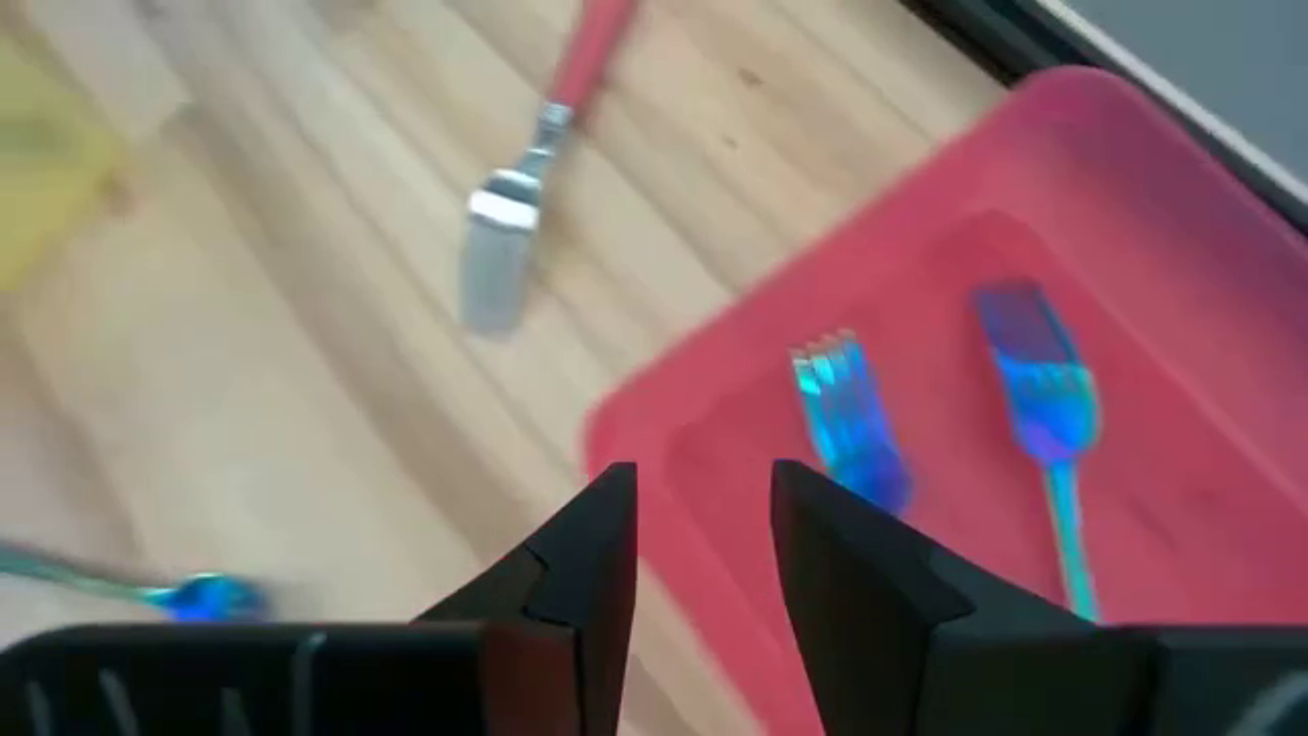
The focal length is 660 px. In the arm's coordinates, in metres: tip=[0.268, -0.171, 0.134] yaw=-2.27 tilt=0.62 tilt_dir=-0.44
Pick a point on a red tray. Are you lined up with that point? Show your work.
Red tray: pixel (1145, 244)
Going straight down, the gripper lands at: (749, 508)
Gap right in the image ≈ 0.130 m
Gap up in the image ≈ 0.080 m
Image right, in the arm's axes = (cos(yaw), sin(yaw)) = (cos(-2.27), sin(-2.27)) = (-0.644, -0.765)
Image up, in the arm's axes = (-sin(yaw), cos(yaw)) = (0.765, -0.644)
Move = gap right × image right + gap up × image up = 0.130 × (-0.644, -0.765) + 0.080 × (0.765, -0.644) = (-0.023, -0.151) m
New position = tip + move = (0.268, -0.171) + (-0.023, -0.151) = (0.245, -0.322) m
Length of the move = √((-0.023)² + (-0.151)²) = 0.153 m
Lined up (within 0.02 m)? 0.153 ≥ 0.02, so no
